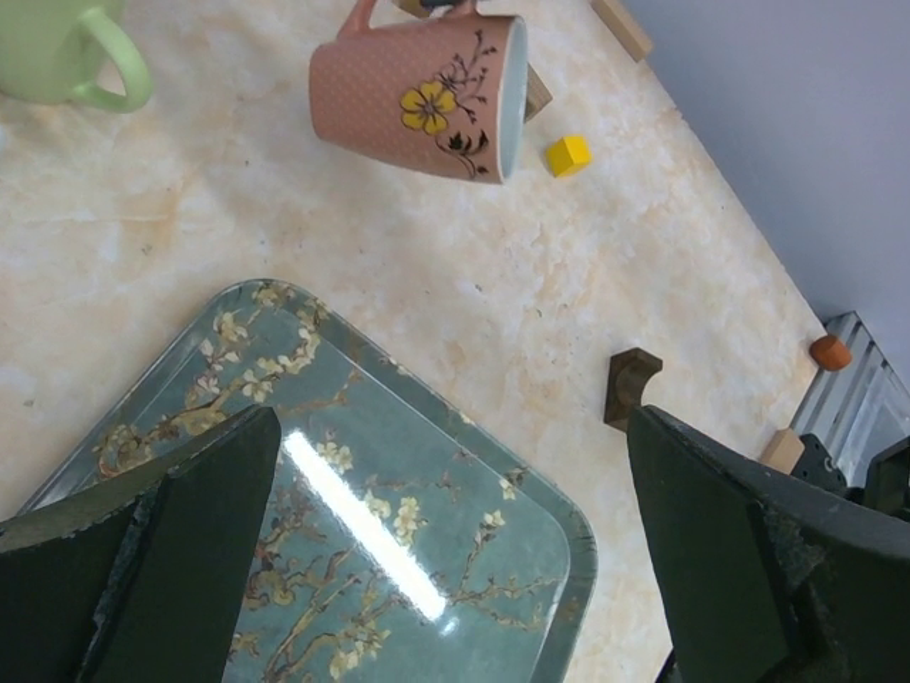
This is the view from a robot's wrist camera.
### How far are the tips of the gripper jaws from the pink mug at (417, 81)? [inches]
Close to 7.7 inches.

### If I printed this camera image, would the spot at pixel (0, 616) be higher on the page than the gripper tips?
No.

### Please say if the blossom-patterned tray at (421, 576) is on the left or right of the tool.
Left!

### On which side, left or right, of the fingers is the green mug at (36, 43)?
Going by the photo, left.

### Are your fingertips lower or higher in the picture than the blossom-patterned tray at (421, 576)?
In the picture, the fingertips appear higher than the blossom-patterned tray at (421, 576).

